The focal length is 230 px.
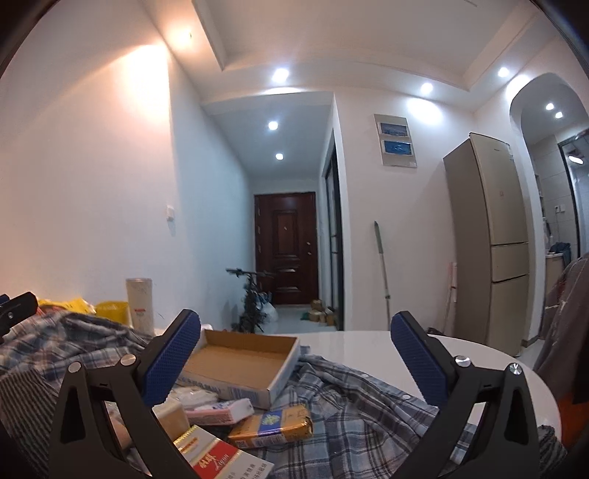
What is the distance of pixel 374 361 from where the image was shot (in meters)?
0.405

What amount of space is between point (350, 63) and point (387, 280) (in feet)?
5.865

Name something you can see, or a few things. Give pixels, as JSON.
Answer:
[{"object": "tall beige fridge", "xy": [490, 236]}]

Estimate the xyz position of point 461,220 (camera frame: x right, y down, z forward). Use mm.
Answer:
(1344, -202, 1440)

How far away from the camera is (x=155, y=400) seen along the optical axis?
0.057 metres

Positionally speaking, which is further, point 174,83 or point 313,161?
point 313,161

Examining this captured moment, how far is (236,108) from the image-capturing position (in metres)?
1.893

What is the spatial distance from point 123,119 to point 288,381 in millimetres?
1344

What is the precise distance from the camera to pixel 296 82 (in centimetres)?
165.2

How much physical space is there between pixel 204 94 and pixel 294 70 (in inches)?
33.96

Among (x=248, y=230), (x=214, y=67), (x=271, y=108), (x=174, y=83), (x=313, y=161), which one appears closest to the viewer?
(x=174, y=83)

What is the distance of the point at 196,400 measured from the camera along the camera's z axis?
0.231 m

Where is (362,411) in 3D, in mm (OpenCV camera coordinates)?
(91, 218, 230)

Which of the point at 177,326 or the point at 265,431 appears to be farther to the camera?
the point at 265,431

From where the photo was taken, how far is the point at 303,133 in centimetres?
256.6

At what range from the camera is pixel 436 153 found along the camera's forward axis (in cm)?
159.9

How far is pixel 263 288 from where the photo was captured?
4262 mm

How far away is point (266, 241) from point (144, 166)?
10.819 feet
